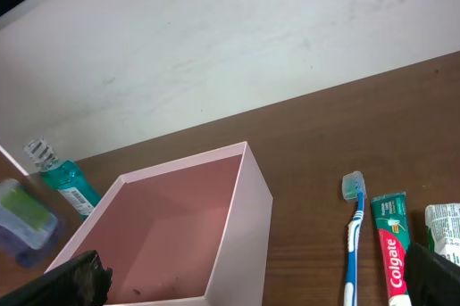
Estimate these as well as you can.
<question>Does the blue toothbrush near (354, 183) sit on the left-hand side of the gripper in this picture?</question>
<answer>No</answer>
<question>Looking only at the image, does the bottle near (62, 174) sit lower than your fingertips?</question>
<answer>No</answer>
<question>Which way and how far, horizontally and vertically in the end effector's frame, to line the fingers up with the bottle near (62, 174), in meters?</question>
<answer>0.263 meters left, 0.122 meters down</answer>
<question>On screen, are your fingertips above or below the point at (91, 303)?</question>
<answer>Above</answer>
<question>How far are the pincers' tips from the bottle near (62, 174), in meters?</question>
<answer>0.416 meters</answer>
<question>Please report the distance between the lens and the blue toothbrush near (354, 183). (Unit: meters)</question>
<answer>0.327 meters</answer>
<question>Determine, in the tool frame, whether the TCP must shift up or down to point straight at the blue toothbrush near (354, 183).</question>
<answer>Down</answer>
